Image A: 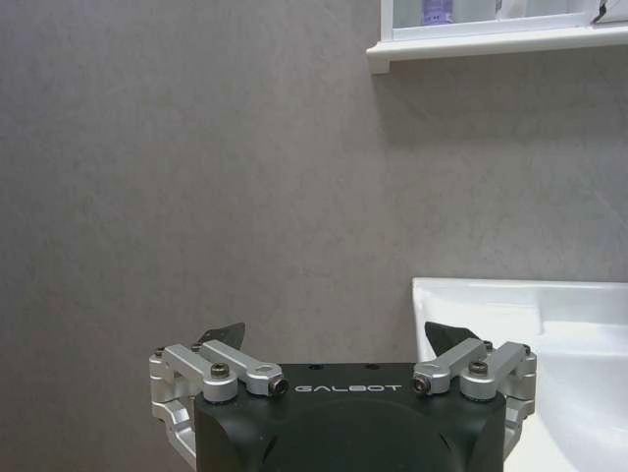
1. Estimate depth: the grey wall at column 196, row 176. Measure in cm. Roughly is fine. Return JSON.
{"estimate_cm": 22}
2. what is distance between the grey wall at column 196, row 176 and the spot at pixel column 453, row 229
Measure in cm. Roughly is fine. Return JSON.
{"estimate_cm": 15}
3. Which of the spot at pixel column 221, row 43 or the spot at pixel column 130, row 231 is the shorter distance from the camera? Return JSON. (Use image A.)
{"estimate": "spot at pixel column 221, row 43"}
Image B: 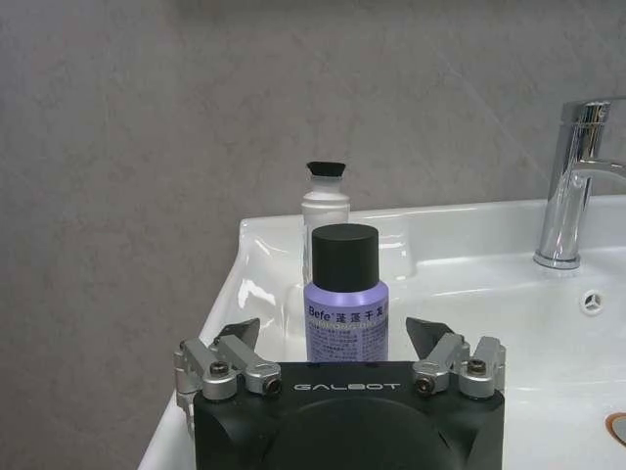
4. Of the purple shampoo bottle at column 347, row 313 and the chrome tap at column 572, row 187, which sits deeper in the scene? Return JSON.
{"estimate": "chrome tap"}
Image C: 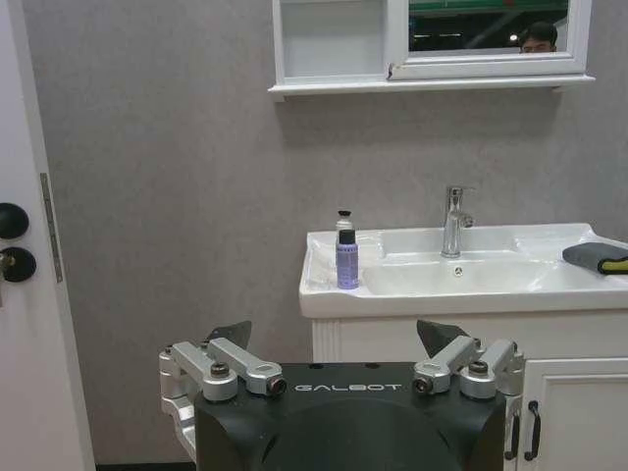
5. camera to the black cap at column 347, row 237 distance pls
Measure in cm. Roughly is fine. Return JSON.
{"estimate_cm": 79}
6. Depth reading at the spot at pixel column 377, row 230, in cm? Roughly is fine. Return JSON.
{"estimate_cm": 110}
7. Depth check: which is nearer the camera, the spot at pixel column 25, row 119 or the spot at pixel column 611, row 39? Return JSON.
{"estimate": "spot at pixel column 25, row 119"}
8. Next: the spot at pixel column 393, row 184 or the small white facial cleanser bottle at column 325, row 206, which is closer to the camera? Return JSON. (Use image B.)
{"estimate": "small white facial cleanser bottle at column 325, row 206"}
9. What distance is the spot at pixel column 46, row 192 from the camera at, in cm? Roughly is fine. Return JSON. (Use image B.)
{"estimate_cm": 49}
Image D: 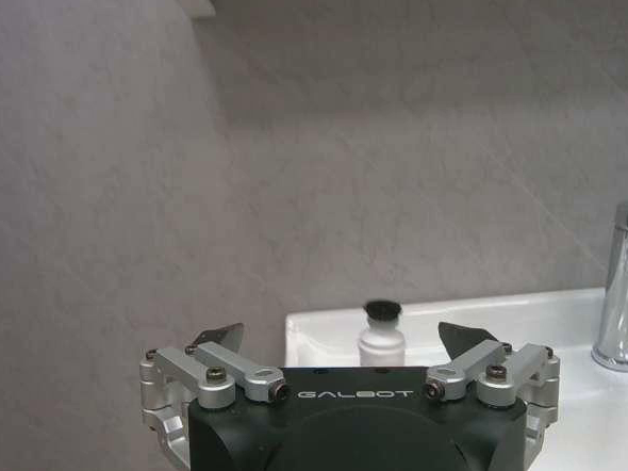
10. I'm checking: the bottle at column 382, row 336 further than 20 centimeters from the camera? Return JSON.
{"estimate": true}
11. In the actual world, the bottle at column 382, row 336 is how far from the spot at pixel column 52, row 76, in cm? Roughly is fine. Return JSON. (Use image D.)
{"estimate_cm": 47}
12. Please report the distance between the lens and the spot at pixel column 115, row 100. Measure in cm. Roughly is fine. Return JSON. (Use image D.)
{"estimate_cm": 49}
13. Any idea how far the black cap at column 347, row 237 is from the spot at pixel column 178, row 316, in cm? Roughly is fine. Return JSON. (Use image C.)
{"estimate_cm": 67}
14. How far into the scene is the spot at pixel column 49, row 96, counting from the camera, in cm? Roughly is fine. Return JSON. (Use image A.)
{"estimate_cm": 23}
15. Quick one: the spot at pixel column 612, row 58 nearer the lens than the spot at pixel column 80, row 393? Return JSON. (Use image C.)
{"estimate": false}
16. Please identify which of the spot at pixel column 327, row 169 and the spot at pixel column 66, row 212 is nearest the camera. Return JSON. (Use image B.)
{"estimate": "spot at pixel column 327, row 169"}
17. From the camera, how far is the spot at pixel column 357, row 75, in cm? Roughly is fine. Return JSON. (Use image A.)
{"estimate_cm": 20}
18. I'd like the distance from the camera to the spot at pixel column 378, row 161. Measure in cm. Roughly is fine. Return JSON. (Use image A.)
{"estimate_cm": 20}
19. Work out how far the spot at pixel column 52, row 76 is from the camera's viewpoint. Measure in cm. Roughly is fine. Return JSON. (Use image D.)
{"estimate_cm": 49}
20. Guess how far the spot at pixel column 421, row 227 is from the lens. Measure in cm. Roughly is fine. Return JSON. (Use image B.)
{"estimate_cm": 50}
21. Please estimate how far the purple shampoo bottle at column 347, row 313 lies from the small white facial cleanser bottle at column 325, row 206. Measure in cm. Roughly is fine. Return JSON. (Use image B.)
{"estimate_cm": 13}
